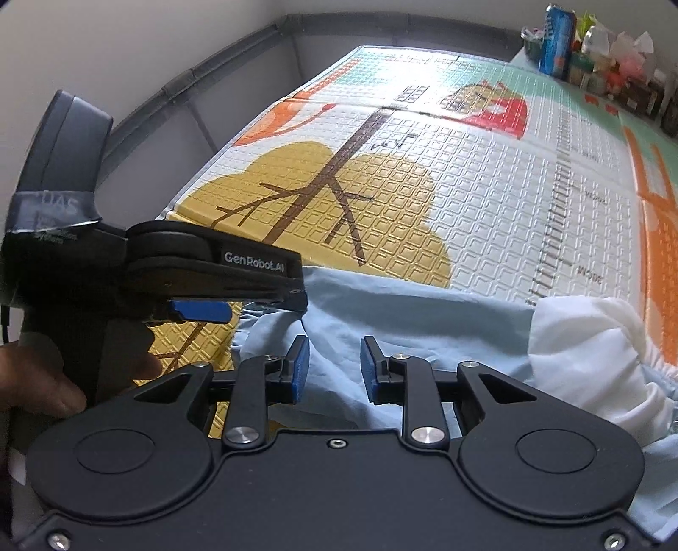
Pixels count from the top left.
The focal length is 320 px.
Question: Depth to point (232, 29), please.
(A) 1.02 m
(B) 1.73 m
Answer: A

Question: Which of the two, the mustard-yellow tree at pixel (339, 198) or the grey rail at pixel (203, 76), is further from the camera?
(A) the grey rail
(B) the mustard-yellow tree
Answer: A

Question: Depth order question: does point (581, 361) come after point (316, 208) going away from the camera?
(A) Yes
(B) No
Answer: B

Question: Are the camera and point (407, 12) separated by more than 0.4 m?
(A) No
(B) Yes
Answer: B

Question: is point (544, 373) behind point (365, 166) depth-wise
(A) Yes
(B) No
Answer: B

